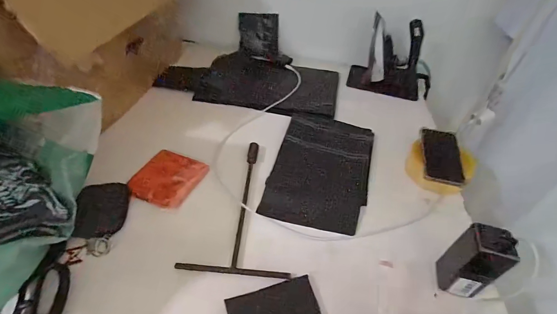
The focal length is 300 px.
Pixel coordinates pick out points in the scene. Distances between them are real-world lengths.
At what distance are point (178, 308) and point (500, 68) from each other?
36.78 inches

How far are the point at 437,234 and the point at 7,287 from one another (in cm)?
65.5

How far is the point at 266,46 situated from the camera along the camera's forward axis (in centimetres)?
101.2

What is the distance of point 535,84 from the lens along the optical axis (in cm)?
71.5

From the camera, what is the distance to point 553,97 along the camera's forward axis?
67.5cm

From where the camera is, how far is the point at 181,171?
0.595 m

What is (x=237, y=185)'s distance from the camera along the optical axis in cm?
61.7

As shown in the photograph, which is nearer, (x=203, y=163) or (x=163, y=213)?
(x=163, y=213)

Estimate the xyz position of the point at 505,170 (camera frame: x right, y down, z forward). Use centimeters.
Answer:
(58.7, 3.4, 77.2)

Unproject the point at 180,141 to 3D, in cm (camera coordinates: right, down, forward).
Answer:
(-22.0, -3.4, 67.0)

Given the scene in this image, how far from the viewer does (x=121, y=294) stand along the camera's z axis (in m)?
0.440

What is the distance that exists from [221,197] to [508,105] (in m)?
0.767

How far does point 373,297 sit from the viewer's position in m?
0.461

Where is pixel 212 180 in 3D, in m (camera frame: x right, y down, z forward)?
(-0.136, 0.049, 0.614)

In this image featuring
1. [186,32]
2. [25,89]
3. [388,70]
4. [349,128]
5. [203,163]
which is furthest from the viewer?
[186,32]

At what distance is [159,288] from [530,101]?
906 mm

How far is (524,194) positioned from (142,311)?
839 mm

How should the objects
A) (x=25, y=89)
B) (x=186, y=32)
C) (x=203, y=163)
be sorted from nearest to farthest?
(x=25, y=89) < (x=203, y=163) < (x=186, y=32)

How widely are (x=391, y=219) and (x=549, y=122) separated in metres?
0.460

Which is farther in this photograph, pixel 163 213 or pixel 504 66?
pixel 504 66

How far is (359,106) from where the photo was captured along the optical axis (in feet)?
2.641

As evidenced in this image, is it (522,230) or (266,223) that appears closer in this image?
(266,223)

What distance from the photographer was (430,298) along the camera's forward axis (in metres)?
0.461
